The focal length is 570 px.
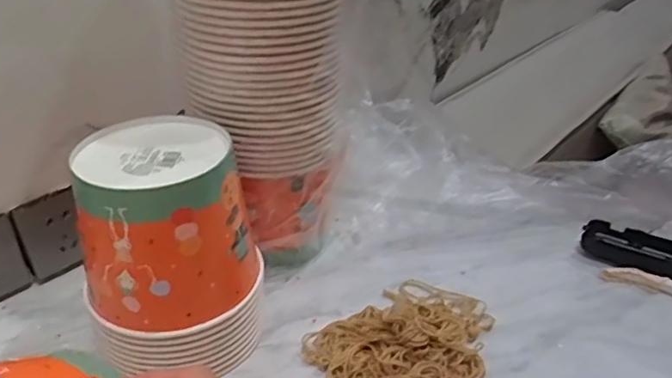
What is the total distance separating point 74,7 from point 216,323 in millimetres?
340

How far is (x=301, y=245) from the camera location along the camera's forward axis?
62.6 cm

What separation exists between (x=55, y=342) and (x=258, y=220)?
0.759 ft

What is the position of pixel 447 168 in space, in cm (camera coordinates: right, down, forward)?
(13.5, -2.4, 69.9)

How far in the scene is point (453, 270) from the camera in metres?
0.648

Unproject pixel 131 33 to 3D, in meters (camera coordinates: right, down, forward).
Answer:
(-0.214, -0.162, 0.592)

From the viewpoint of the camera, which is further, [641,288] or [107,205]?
[641,288]

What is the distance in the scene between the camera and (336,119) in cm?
58.5

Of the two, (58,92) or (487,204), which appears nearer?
(58,92)

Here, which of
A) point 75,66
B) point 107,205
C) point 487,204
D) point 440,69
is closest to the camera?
point 107,205

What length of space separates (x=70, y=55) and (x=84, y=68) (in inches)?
0.71

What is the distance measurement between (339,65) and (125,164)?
0.232 metres

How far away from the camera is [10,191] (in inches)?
22.34

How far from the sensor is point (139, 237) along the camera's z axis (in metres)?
0.431

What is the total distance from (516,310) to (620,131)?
0.744 m

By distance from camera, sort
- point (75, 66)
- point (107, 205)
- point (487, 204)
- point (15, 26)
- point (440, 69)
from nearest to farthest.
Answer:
point (107, 205) → point (15, 26) → point (75, 66) → point (487, 204) → point (440, 69)

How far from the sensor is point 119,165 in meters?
0.462

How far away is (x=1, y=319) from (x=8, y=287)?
3.4 cm

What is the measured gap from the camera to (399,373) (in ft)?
1.614

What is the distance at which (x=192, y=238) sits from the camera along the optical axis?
445 mm

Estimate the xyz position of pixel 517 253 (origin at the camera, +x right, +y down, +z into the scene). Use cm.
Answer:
(20.7, 7.4, 65.9)

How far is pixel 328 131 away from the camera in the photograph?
0.571 m

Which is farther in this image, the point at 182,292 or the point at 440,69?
the point at 440,69
